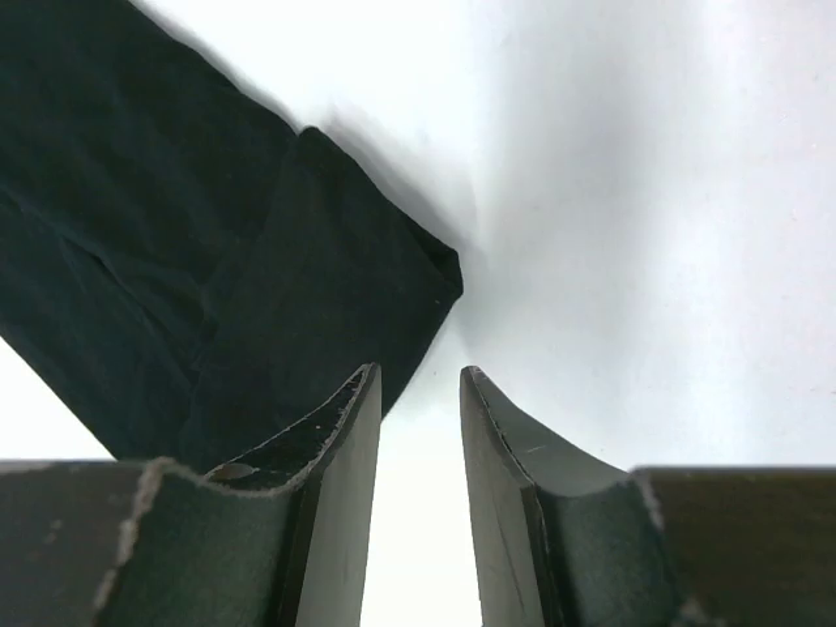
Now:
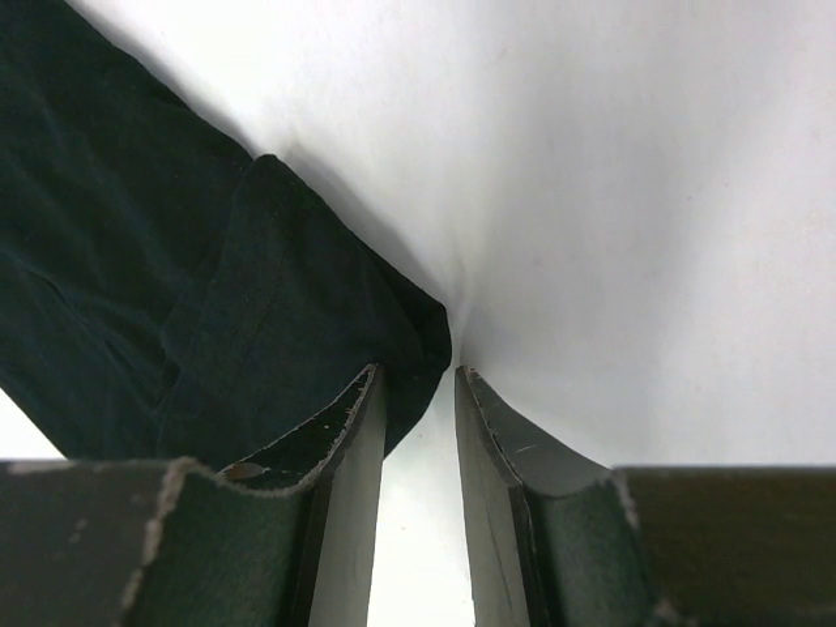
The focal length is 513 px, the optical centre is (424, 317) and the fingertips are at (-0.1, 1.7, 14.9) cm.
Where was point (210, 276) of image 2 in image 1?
[257, 234]
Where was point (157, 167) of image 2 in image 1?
[209, 140]
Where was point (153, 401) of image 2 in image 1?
[188, 360]
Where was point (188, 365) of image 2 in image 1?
[227, 317]
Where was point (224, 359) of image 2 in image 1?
[262, 310]
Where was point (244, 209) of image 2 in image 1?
[291, 173]
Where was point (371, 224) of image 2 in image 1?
[397, 183]
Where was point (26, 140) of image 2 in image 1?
[90, 125]
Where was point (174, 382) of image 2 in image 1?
[212, 336]
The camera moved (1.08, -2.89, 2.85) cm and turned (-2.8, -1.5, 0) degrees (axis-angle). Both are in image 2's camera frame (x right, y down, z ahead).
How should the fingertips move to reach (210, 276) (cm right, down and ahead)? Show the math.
Same point in image 1: (257, 234)
Lens distortion: small
Corrected for the turn = (257, 234) rotated by (2.8, 1.5, 0) degrees = (270, 209)
Shift in y = 209 - 276 = -67 px
Pixels from centre = 209 - 317 = -108 px
Depth = (focal length * move down - pixels from centre * move ahead) / shift = (513 * (-2.89) - (-108) * 2.85) / (-67) = (-1482.57 - (-307.8)) / (-67) = -1174.77 / (-67) = 17.5 cm
Right of the camera = (x - centre x) * depth / focal length = (210 - 424) * 17.5 / 513 = -7.3 cm
Down from the camera = (y - centre y) * depth / focal length = (276 - 317) * 17.5 / 513 = -1.4 cm
Offset = (right, down, depth) - fingertips = (-7.3, -1.4, 17.5) - (-0.1, 1.7, 14.9) = (-7.2, -3.1, 2.6) cm
Would the fingertips close on that exact spot? no
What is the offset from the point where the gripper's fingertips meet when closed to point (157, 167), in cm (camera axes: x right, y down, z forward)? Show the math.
Same point in image 1: (209, 140)
Lens distortion: small
Corrected for the turn = (209, 140) rotated by (2.8, 1.5, 0) degrees = (221, 114)
Shift in x = 221 - 157 = 64 px
Pixels from centre = 221 - 424 = -203 px
Depth = (focal length * move right - pixels from centre * move ahead) / shift = (513 * 1.08 - (-203) * 2.85) / 64 = (554.04 - (-578.55)) / 64 = 1132.59 / 64 = 17.7 cm
Right of the camera = (x - centre x) * depth / focal length = (157 - 424) * 17.7 / 513 = -9.2 cm
Down from the camera = (y - centre y) * depth / focal length = (167 - 317) * 17.7 / 513 = -5.2 cm
Offset = (right, down, depth) - fingertips = (-9.2, -5.2, 17.7) - (-0.1, 1.7, 14.9) = (-9.1, -6.9, 2.8) cm
Would the fingertips close on that exact spot? no
